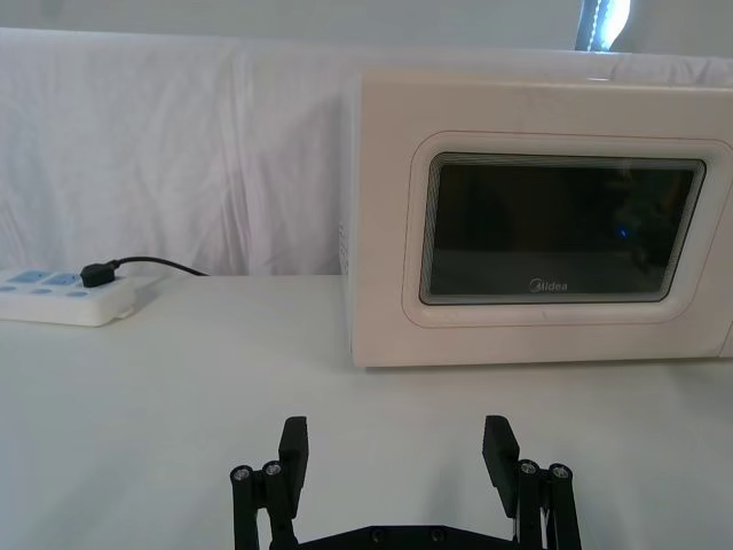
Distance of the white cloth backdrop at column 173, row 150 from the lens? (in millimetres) 612 millimetres.
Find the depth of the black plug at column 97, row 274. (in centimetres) 50.6 centimetres.
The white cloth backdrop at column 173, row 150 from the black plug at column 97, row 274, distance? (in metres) 0.203 metres.
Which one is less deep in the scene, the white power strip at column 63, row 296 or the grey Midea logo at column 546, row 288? The grey Midea logo.
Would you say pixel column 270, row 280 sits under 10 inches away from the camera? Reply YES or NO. NO.
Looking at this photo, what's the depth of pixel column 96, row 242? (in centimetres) 64.5 centimetres.
